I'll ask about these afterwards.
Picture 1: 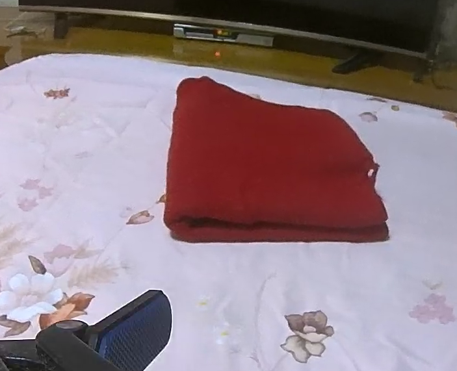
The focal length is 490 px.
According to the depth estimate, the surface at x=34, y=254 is 431 millimetres from the camera.
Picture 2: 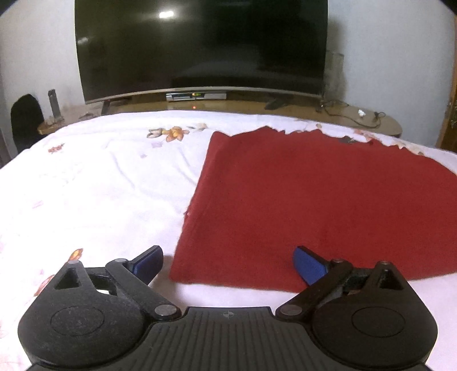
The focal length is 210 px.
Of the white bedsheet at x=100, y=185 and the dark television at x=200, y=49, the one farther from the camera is the dark television.
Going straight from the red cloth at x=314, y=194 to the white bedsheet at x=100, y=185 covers 245 millimetres.
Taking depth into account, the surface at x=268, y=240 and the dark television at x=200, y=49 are 838 millimetres apart.
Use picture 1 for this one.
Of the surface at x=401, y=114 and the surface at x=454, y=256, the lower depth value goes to the surface at x=454, y=256.
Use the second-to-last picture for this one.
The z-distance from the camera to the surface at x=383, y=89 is 1091 millimetres.
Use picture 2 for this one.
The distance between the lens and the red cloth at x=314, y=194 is 211 millimetres.
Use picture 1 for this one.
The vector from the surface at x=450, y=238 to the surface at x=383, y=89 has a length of 682 millimetres.
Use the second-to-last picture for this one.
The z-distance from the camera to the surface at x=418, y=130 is 705 millimetres.
